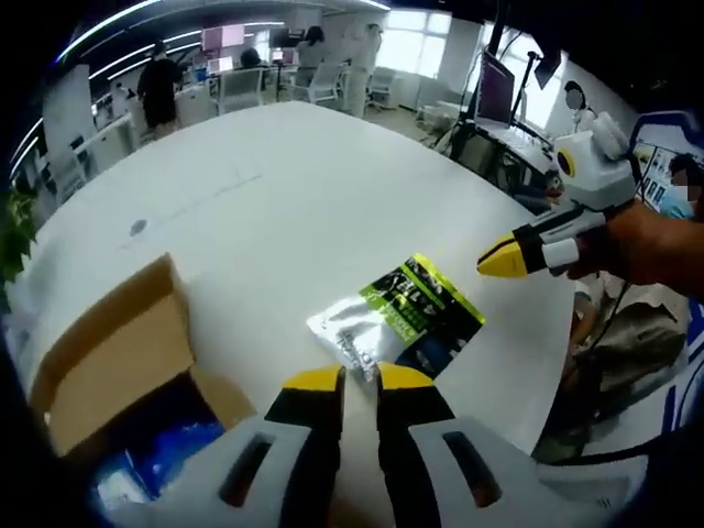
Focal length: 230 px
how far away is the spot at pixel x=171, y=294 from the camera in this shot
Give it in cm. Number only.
18.9
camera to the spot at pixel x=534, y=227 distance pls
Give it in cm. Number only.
17.5
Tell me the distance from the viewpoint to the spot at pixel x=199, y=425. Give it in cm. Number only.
9.7
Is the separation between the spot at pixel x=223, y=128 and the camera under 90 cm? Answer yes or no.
Yes
